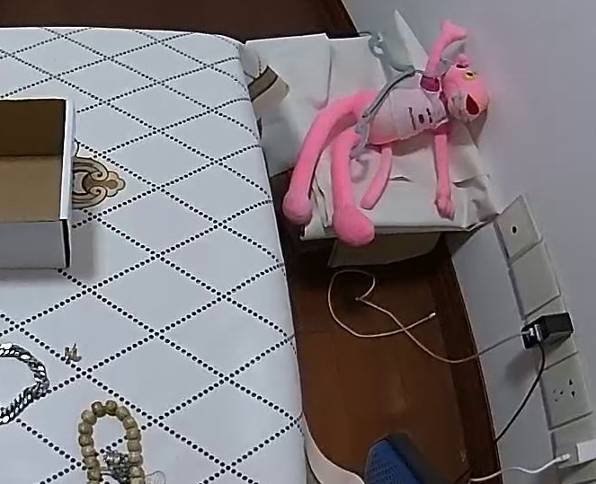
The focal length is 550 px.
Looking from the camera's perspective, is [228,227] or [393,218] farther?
[393,218]

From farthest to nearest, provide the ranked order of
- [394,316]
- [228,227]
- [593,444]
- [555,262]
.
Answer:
[394,316] > [555,262] > [593,444] > [228,227]

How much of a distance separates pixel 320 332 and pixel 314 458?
0.520m

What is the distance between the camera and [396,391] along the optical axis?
937 mm

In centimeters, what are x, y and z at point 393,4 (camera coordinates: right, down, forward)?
(23.5, -51.2, 113.3)

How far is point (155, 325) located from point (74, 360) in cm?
6.8

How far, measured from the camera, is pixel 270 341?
428mm

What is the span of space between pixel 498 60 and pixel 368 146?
0.905 ft

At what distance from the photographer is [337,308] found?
38.57 inches

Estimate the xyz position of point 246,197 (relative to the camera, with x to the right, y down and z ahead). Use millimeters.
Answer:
(-45, -40, 493)

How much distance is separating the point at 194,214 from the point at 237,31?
38.50 inches

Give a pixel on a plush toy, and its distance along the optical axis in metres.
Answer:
[391,127], 0.916 metres

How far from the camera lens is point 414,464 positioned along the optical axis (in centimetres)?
10.0

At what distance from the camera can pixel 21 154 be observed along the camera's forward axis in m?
0.438

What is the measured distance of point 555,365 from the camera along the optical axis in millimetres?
759

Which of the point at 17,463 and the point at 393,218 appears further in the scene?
the point at 393,218

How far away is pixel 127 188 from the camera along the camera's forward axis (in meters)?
0.460

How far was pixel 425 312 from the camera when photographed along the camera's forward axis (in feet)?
3.404
